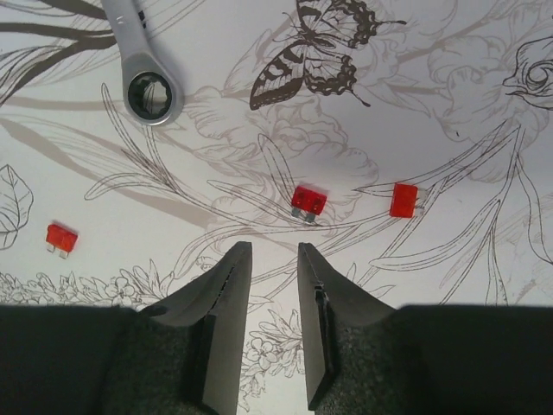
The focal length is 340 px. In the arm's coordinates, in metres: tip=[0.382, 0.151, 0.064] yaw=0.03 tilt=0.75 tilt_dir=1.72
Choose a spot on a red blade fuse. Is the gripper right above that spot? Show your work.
Red blade fuse: pixel (60, 238)
Where the gripper would land: (280, 227)
Error right in the image ~ -0.143 m
Error up in the image ~ -0.010 m
Image right, in the arm's axes = (cos(yaw), sin(yaw)) = (cos(0.03), sin(0.03)) = (1.000, 0.030)
Image up, in the arm's axes = (-sin(yaw), cos(yaw)) = (-0.030, 1.000)
Move = error right * image right + error up * image up = -0.143 * (1.000, 0.030) + (-0.010) * (-0.030, 1.000) = (-0.143, -0.014) m
New position = tip + move = (0.382, 0.151) + (-0.143, -0.014) = (0.239, 0.137) m
Length of the move = sqrt((-0.143)**2 + (-0.014)**2) = 0.144 m
Lined up (within 0.02 m)? 0.144 >= 0.02, so no
